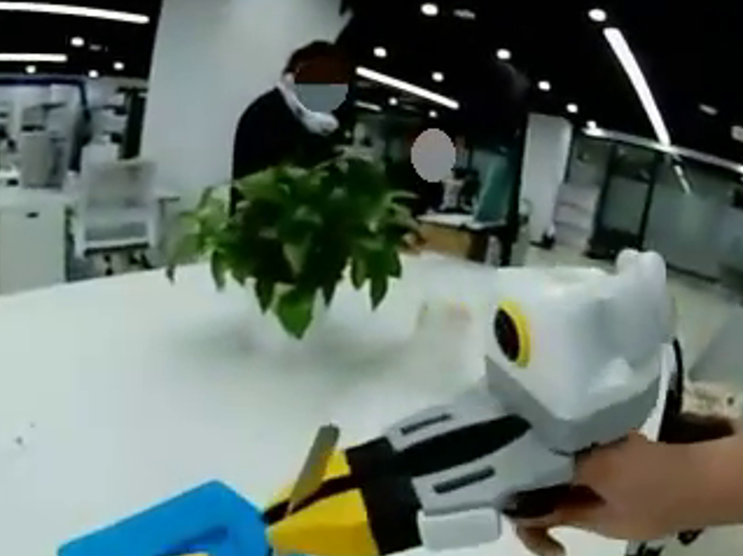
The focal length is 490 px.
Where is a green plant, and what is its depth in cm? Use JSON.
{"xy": [300, 230], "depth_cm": 66.0}
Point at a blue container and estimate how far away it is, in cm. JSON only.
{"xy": [213, 522], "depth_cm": 41.1}
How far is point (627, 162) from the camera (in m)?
4.433
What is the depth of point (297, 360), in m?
0.795
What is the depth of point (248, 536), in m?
0.397
